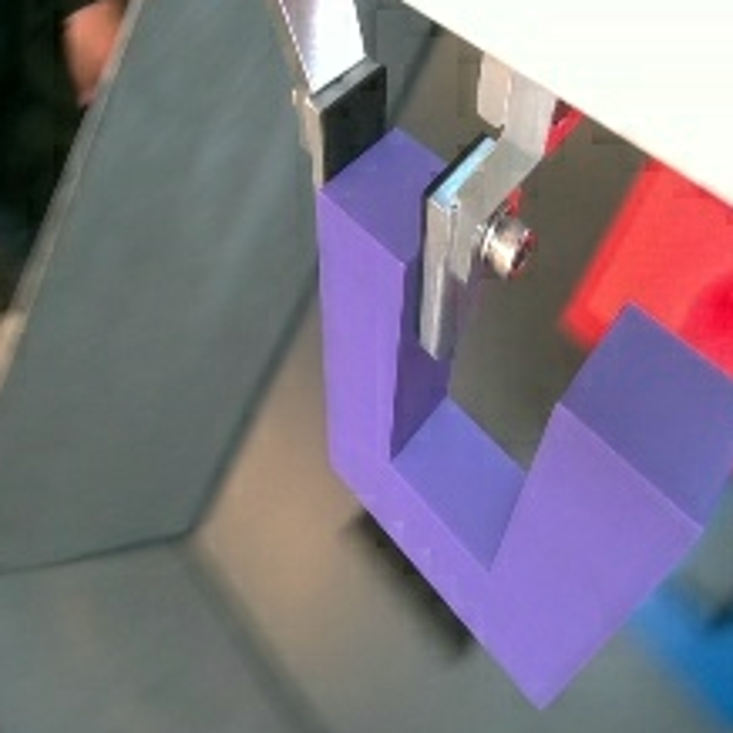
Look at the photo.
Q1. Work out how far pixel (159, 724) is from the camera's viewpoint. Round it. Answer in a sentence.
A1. Its depth is about 0.46 meters.

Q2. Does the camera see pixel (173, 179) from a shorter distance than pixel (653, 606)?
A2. nope

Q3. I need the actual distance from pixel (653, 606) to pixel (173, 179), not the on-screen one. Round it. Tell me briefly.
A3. Looks like 0.45 meters.

